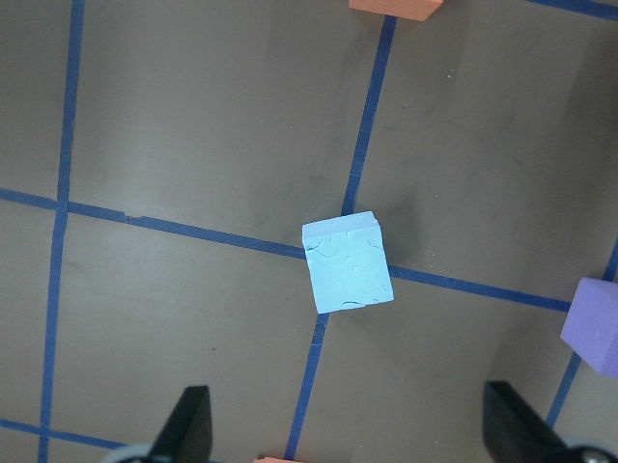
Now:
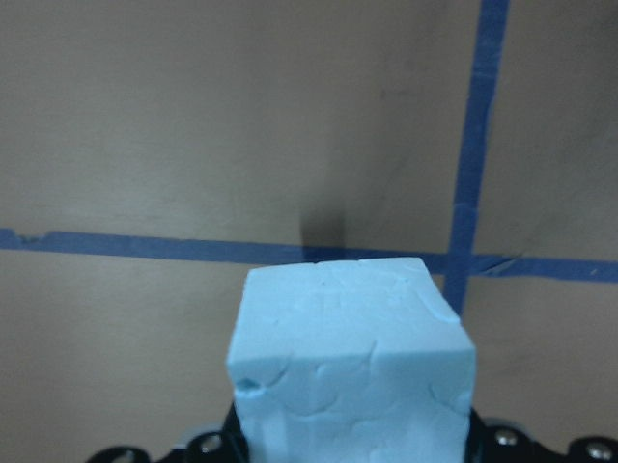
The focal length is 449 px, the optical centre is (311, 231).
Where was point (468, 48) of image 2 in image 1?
[347, 164]
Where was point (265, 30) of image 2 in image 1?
[261, 143]
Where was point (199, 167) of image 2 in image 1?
[222, 196]
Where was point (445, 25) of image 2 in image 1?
[338, 153]
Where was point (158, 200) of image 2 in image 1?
[200, 208]
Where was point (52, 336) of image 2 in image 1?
[129, 270]
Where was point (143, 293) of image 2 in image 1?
[182, 254]
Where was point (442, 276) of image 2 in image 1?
hidden
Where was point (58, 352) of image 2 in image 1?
[129, 279]
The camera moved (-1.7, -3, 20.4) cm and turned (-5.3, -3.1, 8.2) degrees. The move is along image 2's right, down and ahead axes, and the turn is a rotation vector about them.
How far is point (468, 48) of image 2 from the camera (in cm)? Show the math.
In image 1: (347, 164)
Lens distortion: small
Without the rotation = (347, 164) rotated by (5.3, 3.1, -8.2) degrees = (359, 114)
Parallax in x = 359 - 468 = -109 px
Pixels from centre = 359 - 311 = 48 px
Depth = (focal length * move right - pixels from centre * move ahead) / parallax = (449 * (-1.7) - 48 * 20.4) / (-109) = (-763.3 - 979.2) / (-109) = -1742.5 / (-109) = 16.0 cm
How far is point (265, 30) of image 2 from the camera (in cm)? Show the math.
In image 1: (261, 143)
Lens distortion: small
Without the rotation = (261, 143) rotated by (5.3, 3.1, -8.2) degrees = (269, 106)
Parallax in y = 106 - 30 = 76 px
Pixels from centre = 106 - 231 = -125 px
Depth = (focal length * move down - pixels from centre * move ahead) / parallax = (449 * (-3) - (-125) * 20.4) / 76 = (-1347 - (-2550)) / 76 = 1203 / 76 = 15.8 cm
